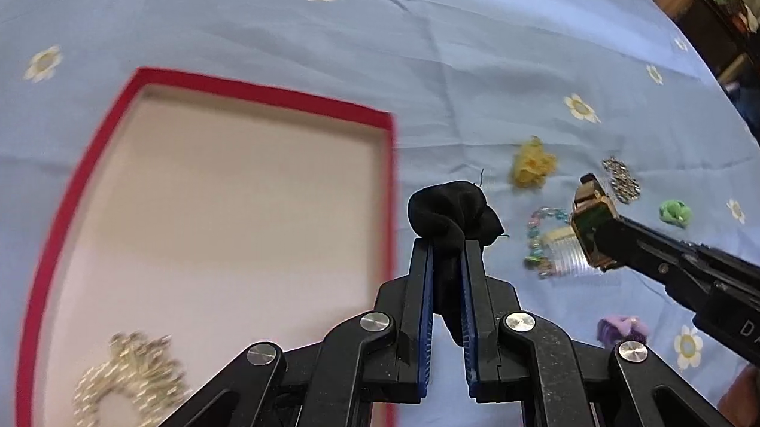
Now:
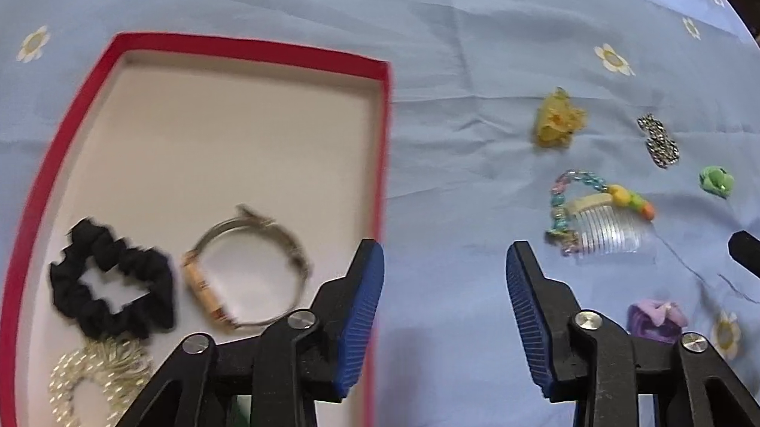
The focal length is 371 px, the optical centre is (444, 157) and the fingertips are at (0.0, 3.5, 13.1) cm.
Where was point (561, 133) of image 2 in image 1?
[535, 176]
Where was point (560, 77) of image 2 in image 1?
[534, 126]
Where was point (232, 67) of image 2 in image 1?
[247, 109]
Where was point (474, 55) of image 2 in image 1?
[460, 106]
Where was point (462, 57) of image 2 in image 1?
[451, 109]
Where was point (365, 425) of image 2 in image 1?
[387, 425]
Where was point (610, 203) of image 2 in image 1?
[578, 234]
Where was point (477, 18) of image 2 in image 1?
[461, 73]
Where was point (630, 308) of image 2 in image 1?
[600, 322]
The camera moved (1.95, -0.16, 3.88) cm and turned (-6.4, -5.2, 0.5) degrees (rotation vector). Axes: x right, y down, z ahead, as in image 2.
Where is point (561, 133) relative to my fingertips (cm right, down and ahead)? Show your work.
Same point in image 1: (535, 176)
Lens distortion: too large to triangulate
Estimated depth ≈ 25.8 cm
Right of the camera ≈ 8.4 cm
Down from the camera ≈ -1.7 cm
Offset = (right, down, depth) − fingertips = (8.4, -1.7, 25.8) − (0.0, 3.5, 13.1) = (8.4, -5.2, 12.7) cm
Between the fingers? no
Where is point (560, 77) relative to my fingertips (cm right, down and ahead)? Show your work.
Same point in image 1: (534, 126)
Lens distortion: too large to triangulate
Estimated depth ≈ 31.0 cm
Right of the camera ≈ 10.2 cm
Down from the camera ≈ -7.1 cm
Offset = (right, down, depth) − fingertips = (10.2, -7.1, 31.0) − (0.0, 3.5, 13.1) = (10.2, -10.6, 17.9) cm
Between the fingers? no
